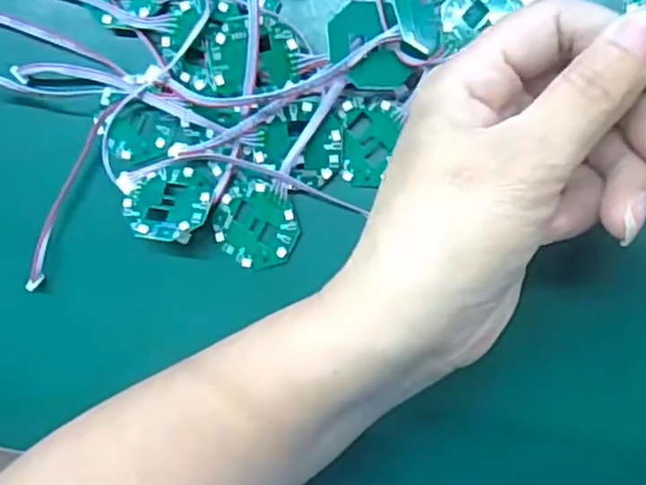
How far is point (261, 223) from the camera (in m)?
0.28
